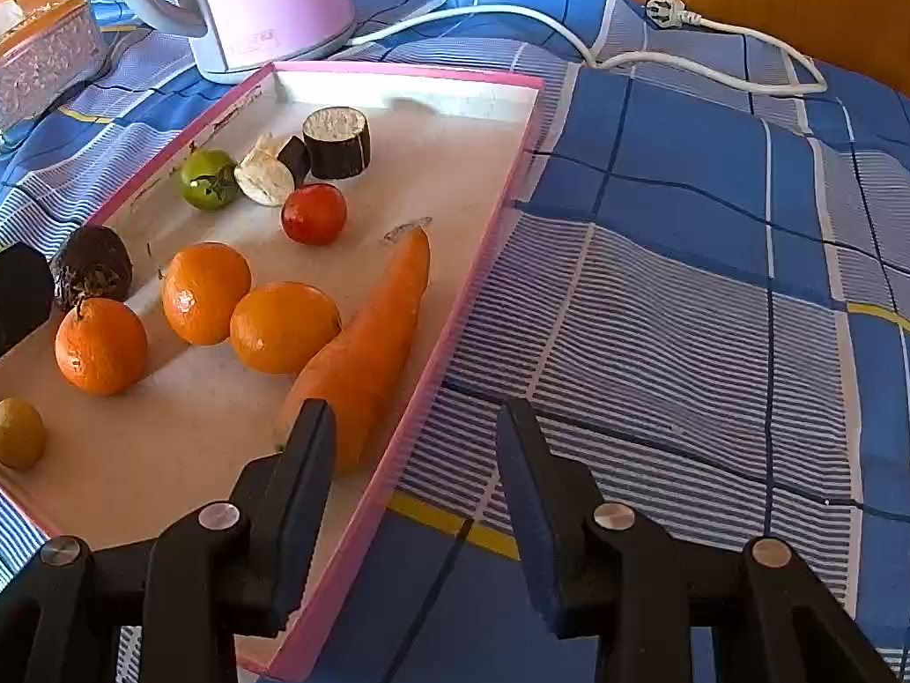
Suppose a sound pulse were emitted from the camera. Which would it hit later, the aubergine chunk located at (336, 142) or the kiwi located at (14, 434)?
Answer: The aubergine chunk.
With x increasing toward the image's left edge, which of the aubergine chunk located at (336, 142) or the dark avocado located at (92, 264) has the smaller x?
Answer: The aubergine chunk.
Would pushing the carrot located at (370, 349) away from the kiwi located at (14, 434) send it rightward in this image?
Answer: Yes.
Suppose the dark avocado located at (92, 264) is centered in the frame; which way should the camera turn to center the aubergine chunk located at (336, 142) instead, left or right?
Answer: Right.
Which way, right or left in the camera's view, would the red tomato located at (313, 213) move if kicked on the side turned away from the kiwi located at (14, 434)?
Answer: Left.
